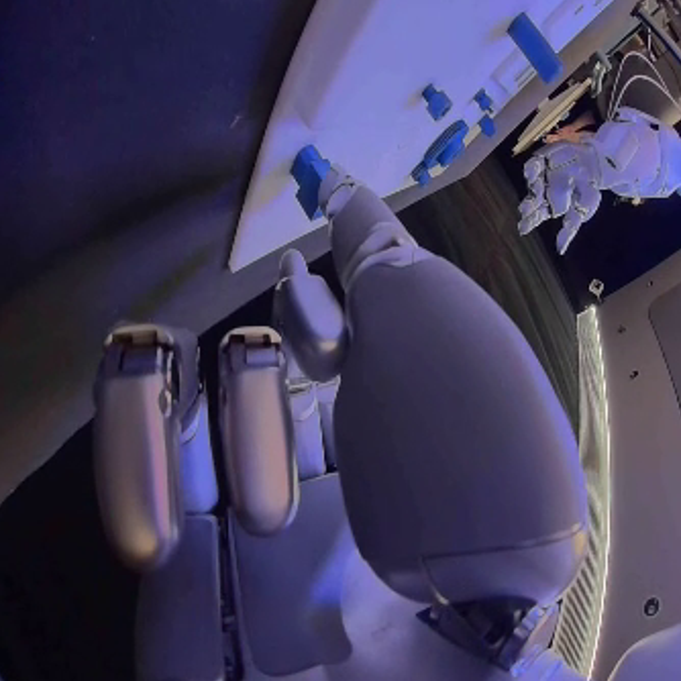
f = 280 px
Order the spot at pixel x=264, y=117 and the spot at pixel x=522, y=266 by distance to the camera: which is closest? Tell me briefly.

Closer: the spot at pixel x=264, y=117

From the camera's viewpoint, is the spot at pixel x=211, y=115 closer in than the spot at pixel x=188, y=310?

yep

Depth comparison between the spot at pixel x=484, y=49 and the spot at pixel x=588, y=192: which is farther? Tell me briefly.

The spot at pixel x=588, y=192 is more distant.

